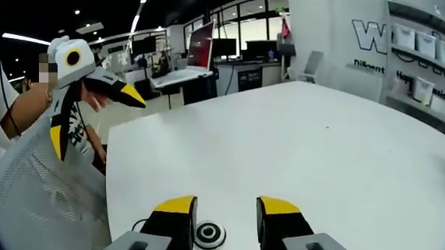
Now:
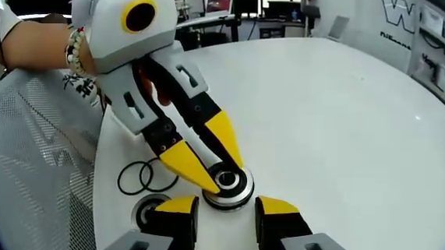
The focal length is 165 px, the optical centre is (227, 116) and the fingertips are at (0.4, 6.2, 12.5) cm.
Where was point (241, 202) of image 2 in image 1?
[219, 243]
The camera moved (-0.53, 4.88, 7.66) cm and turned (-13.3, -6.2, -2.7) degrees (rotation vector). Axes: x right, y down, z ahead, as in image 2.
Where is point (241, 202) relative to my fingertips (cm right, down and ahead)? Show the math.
Same point in image 1: (219, 243)
Lens distortion: too large to triangulate
Depth by eye: about 11.3 cm
Right of the camera: about 1.1 cm
Down from the camera: about 6.5 cm
Offset = (right, down, depth) - fingertips = (1.1, 6.5, 11.3) - (0.4, 6.2, 12.5) = (0.7, 0.3, -1.2) cm
Would the fingertips close on that exact spot? yes
